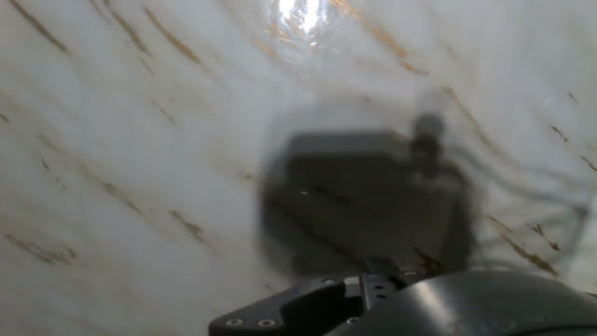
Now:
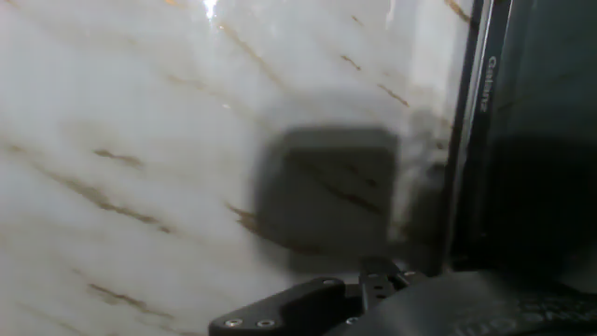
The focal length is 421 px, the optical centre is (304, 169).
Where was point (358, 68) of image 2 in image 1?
[565, 140]
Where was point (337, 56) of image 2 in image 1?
[550, 125]
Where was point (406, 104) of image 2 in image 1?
out of view
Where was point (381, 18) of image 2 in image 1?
out of view
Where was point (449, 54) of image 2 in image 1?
out of view
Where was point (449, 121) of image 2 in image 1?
out of view
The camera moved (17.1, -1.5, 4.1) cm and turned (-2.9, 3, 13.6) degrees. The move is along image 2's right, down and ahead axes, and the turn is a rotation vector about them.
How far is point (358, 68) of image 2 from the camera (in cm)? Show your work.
Same point in image 1: (565, 140)
Lens distortion: small
Without the rotation = (565, 140) rotated by (2.9, -3, -13.6) degrees = (521, 63)
Shift in x = 521 − 358 = 163 px
Pixels from centre = 521 − 304 = 217 px
Depth = (focal length × move right − pixels from centre × move ahead) / shift = (421 × 17.1 − 217 × 4.1) / 163 = (7199.1 − 889.7) / 163 = 6309.4 / 163 = 38.7 cm
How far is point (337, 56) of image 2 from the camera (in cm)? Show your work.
Same point in image 1: (550, 125)
Lens distortion: small
Without the rotation = (550, 125) rotated by (2.9, -3, -13.6) degrees = (504, 52)
Shift in x = 504 − 337 = 167 px
Pixels from centre = 504 − 304 = 200 px
Depth = (focal length × move right − pixels from centre × move ahead) / shift = (421 × 17.1 − 200 × 4.1) / 167 = (7199.1 − 820) / 167 = 6379.1 / 167 = 38.2 cm
